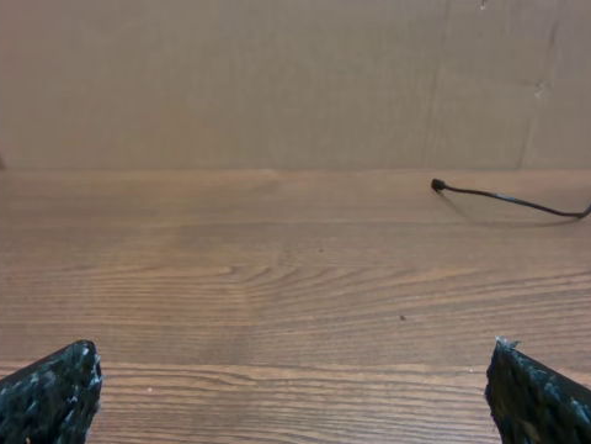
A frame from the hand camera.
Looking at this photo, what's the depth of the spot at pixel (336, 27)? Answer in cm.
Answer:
53.0 centimeters
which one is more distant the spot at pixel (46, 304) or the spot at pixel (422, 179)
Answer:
the spot at pixel (422, 179)
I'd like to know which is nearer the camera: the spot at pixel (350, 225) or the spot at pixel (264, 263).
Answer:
the spot at pixel (264, 263)
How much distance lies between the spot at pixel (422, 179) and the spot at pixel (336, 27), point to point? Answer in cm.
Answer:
24.1 centimeters
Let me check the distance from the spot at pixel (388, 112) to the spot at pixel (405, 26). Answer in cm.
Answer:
11.4 centimeters
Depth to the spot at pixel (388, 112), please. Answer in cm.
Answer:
57.9 centimeters
